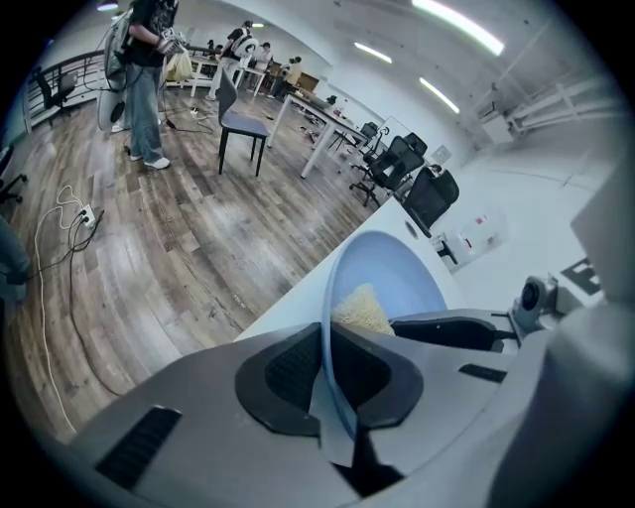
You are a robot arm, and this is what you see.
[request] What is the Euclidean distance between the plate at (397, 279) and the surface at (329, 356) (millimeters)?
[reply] 146 mm
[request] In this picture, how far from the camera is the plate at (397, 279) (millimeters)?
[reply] 191 mm
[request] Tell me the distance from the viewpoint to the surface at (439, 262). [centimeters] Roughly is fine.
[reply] 44 cm
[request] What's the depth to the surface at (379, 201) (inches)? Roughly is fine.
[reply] 101 in
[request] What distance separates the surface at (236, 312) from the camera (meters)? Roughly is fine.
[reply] 0.70 m
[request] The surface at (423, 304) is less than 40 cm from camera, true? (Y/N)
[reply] Y
